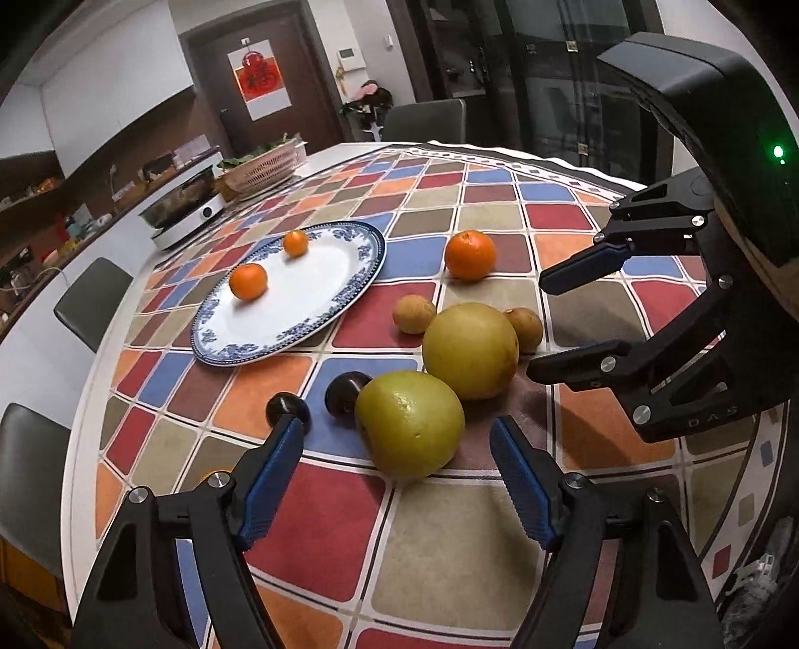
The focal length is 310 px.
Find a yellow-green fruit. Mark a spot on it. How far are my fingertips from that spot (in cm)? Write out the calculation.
Where the fingertips would meet: pixel (395, 419), depth ≈ 13.1 cm
Yellow-green fruit: pixel (412, 420), depth ≈ 11.1 cm
Forward = object depth − fingertip depth = 11.1 − 13.1 = -2.0 cm
Right of the fingertips ≈ 0.6 cm
Down from the fingertips ≈ -0.5 cm
Total distance = √(forward² + right² + down²) = √((-2.0)² + 0.6² + (-0.5)²) = 2.1 cm
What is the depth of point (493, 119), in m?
1.329
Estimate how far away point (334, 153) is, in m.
0.897
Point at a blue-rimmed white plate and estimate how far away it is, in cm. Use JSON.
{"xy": [314, 287], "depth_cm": 27.3}
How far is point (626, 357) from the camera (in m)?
0.092
